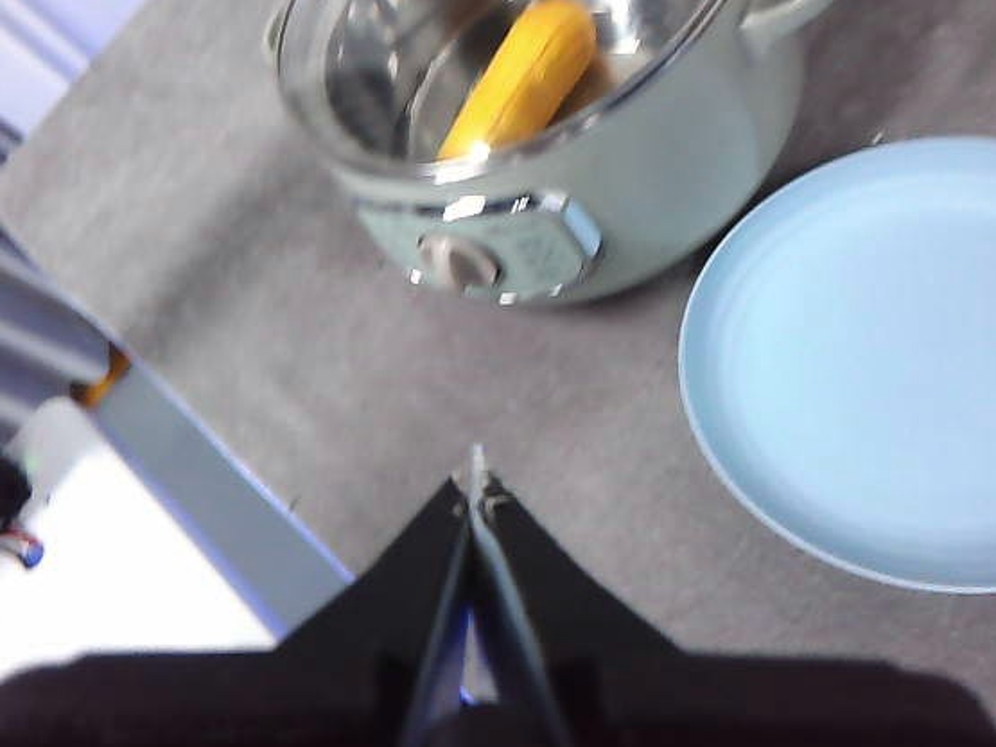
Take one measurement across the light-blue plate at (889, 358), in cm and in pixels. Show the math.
True size ≈ 19.2 cm
Edges: (856, 153), (856, 573)
Size in the image = 573 - 153 = 420 px
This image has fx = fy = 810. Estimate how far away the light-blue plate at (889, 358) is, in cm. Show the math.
Distance = focal length × true size / size in the image = 810 × 19.2 / 420 = 37.0 cm
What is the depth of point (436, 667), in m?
0.09
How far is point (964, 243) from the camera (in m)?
0.36
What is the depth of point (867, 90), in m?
0.42
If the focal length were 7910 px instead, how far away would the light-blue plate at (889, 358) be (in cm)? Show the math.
Distance = focal length × true size / size in the image = 7910 × 19.2 / 420 = 361.6 cm
